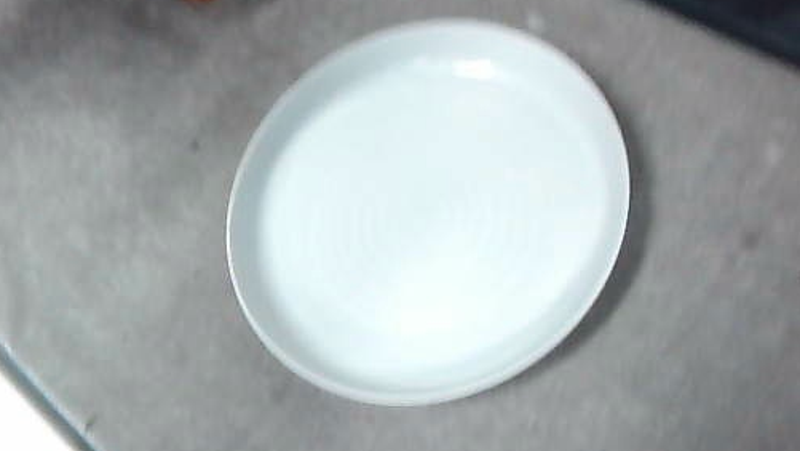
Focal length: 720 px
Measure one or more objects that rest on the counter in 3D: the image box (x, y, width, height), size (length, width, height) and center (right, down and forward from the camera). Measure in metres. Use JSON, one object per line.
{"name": "white plate", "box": [227, 21, 402, 384], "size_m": [0.184, 0.180, 0.017], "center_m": [0.006, -0.007, 0.345]}

